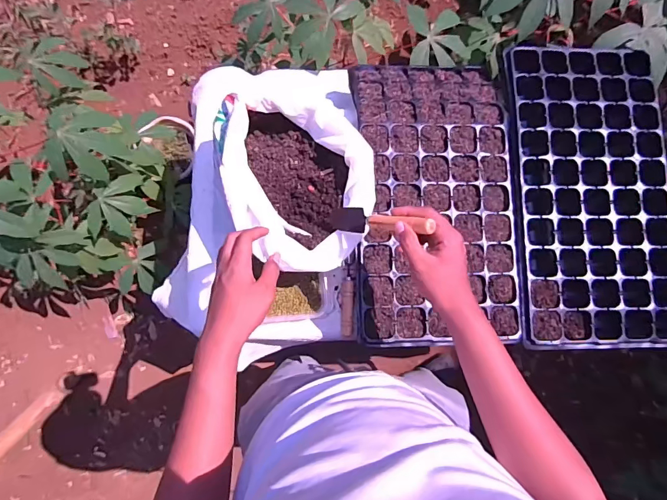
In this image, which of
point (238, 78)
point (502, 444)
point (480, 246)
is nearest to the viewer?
point (502, 444)

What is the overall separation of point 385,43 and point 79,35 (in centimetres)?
104.1

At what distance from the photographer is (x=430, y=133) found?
70.4cm

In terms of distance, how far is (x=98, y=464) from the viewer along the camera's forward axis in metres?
1.376

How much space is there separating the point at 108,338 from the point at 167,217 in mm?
553

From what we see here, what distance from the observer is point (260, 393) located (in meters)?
0.592

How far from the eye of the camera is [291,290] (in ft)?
2.194

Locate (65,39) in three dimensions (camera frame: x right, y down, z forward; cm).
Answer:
(-89.8, -70.6, 135.2)

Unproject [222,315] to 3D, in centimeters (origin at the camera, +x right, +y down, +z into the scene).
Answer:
(-12.3, 7.2, 44.6)

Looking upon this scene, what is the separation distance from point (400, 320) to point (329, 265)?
0.173 meters

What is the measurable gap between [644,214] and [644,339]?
211 millimetres

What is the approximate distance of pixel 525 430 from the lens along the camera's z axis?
1.360ft

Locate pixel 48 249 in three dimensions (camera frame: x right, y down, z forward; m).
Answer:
(-0.634, -0.002, 0.897)

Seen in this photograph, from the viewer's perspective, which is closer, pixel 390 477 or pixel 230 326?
pixel 390 477

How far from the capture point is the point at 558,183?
693mm

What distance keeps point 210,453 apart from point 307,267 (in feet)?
0.831

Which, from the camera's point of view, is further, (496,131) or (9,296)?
(9,296)

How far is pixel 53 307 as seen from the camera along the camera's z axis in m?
1.355

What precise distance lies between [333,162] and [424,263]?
22.7 centimetres

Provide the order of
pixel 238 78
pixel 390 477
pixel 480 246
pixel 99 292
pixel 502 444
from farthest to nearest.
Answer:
pixel 99 292 → pixel 238 78 → pixel 480 246 → pixel 502 444 → pixel 390 477

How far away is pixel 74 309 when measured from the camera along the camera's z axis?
4.445 feet

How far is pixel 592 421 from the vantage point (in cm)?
139.0

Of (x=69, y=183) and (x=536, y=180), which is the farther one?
(x=69, y=183)
